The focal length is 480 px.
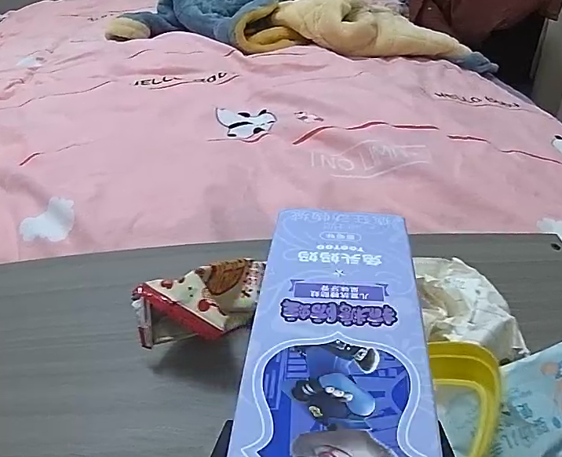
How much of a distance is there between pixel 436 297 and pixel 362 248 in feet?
0.388

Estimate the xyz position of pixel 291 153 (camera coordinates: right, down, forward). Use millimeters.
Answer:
(11, -89, 570)

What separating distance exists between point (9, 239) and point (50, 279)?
0.203 m

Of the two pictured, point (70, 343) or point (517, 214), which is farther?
point (517, 214)

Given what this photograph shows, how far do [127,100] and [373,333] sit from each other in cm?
68.3

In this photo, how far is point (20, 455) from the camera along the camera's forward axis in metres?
0.192

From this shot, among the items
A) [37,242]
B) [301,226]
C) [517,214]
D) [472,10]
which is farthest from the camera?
[472,10]

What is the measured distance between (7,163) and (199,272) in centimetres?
47.3

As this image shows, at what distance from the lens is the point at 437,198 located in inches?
19.73

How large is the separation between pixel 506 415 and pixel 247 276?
0.154 m

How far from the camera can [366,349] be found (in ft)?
0.357

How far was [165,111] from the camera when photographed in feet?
2.176

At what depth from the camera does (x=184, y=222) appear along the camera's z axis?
444mm

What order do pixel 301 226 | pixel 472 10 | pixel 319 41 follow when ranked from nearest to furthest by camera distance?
1. pixel 301 226
2. pixel 319 41
3. pixel 472 10

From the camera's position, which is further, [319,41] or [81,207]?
[319,41]

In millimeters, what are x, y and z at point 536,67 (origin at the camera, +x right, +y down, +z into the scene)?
(1101, -779, 1875)

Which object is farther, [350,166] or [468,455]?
[350,166]

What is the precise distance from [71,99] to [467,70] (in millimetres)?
894

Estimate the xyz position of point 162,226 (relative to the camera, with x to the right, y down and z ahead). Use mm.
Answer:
(-109, -4, 439)

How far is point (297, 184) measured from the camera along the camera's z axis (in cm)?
51.8

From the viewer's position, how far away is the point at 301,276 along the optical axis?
13.1 cm

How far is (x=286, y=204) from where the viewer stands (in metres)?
0.491

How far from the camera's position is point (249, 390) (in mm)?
99
